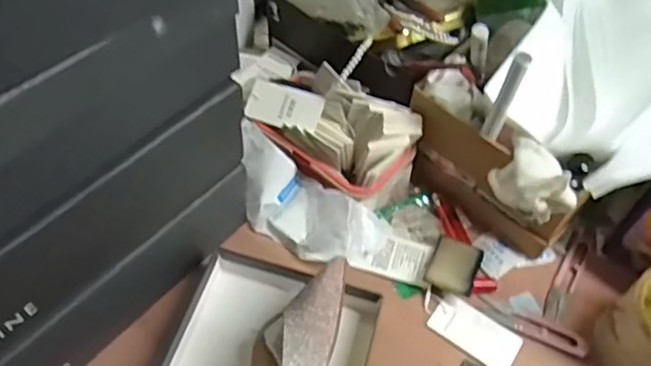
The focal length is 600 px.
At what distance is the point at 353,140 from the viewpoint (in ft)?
1.98

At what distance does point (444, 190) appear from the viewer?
621 millimetres

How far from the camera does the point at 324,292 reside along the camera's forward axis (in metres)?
0.49

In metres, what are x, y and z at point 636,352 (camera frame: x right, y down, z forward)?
(0.261, 0.142, 0.501)

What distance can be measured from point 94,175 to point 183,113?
0.254 ft

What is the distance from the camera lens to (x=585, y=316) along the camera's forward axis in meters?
0.57

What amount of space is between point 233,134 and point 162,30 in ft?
0.47

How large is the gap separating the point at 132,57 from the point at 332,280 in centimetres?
23.8

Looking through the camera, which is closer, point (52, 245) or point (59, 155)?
point (59, 155)

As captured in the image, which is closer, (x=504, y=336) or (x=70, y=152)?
(x=70, y=152)

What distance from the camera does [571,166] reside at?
0.53 metres

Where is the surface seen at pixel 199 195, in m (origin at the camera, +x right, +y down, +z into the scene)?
(-0.108, 0.010, 0.510)

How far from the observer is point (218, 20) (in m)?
0.41

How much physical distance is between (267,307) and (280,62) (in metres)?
0.28

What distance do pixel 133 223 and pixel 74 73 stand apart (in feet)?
0.50

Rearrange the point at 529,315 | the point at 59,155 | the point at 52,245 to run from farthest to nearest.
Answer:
1. the point at 529,315
2. the point at 52,245
3. the point at 59,155

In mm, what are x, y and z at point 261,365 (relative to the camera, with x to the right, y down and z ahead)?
(-53, 151, 495)

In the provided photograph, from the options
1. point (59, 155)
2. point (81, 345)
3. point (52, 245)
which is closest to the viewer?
point (59, 155)

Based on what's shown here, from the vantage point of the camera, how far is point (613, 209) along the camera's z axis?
2.018ft

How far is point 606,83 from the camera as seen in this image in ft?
1.68

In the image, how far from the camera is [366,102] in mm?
577

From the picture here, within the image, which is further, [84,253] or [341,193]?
[341,193]

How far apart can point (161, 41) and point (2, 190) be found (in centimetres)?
13.2
